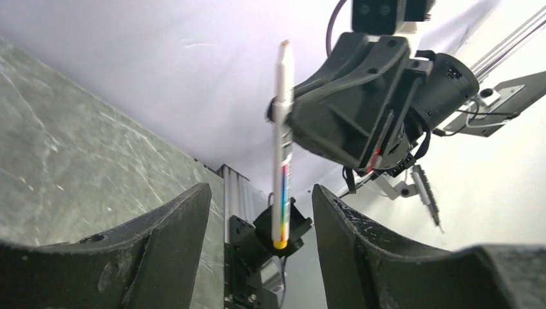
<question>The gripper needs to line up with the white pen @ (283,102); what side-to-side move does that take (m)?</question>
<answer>Right by 0.012 meters.</answer>
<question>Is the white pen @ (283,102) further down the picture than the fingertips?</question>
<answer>No.</answer>
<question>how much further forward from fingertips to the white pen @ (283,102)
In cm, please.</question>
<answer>Around 3.6 centimeters.</answer>
